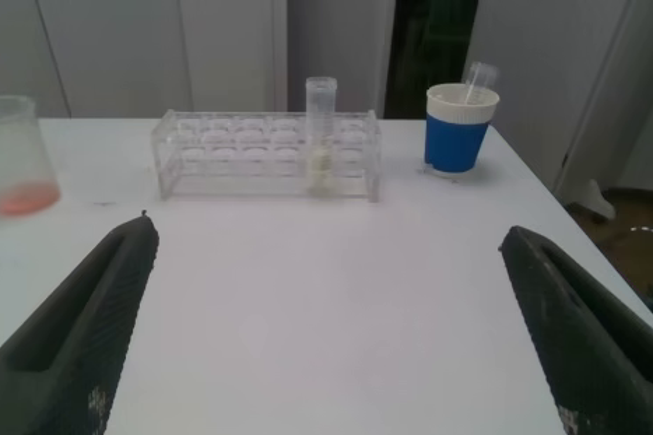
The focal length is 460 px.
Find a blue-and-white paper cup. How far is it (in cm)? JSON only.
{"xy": [457, 119], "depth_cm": 48.8}
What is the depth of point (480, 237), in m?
0.44
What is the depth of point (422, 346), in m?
0.33
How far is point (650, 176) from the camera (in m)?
1.75
